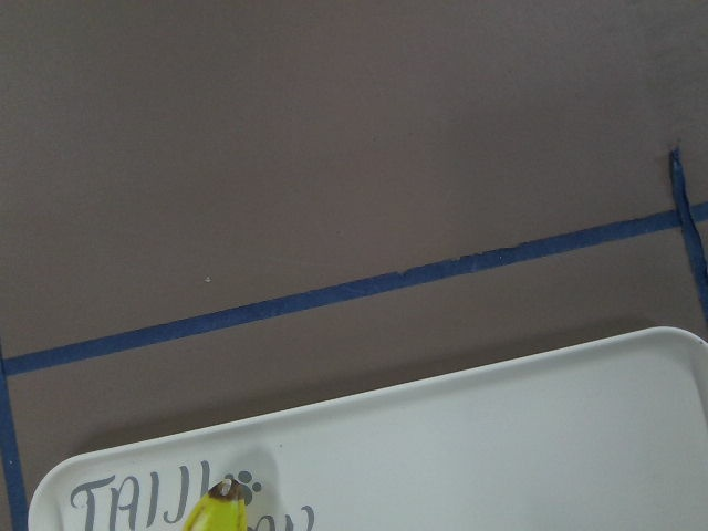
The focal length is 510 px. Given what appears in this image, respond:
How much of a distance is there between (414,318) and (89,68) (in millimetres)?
242

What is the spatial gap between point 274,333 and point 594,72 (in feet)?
0.79

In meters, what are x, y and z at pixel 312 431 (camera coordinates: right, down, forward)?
(-0.023, 0.090, 0.284)

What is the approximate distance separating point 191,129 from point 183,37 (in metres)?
0.06

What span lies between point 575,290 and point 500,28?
0.16 metres

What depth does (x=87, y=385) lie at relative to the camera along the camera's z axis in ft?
0.95

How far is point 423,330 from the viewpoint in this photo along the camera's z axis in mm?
290

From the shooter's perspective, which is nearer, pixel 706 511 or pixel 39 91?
pixel 706 511

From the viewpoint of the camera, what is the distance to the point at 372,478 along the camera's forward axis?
0.926ft

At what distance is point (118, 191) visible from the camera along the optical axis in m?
0.30

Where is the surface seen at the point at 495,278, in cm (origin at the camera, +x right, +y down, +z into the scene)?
(8.0, 0.6, 29.2)

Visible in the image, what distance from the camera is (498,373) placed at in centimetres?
28.5

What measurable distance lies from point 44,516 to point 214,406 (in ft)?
0.35

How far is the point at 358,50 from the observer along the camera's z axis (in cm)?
30.4

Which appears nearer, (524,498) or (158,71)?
(524,498)

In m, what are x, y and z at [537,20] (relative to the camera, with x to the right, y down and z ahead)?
(0.108, -0.147, 0.304)

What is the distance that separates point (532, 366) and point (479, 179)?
4.31 inches

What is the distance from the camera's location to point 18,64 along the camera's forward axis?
306 mm

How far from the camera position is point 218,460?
0.28m

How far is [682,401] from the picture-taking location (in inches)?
11.12
